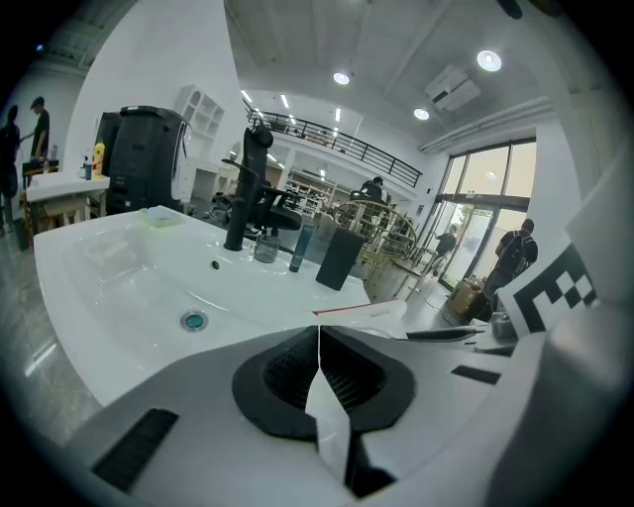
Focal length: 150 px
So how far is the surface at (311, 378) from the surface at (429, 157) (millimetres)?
6905mm.
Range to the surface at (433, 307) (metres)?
1.834m.
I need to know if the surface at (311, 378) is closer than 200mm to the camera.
Yes.
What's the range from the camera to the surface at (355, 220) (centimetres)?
30.6cm.
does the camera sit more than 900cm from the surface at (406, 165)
No.
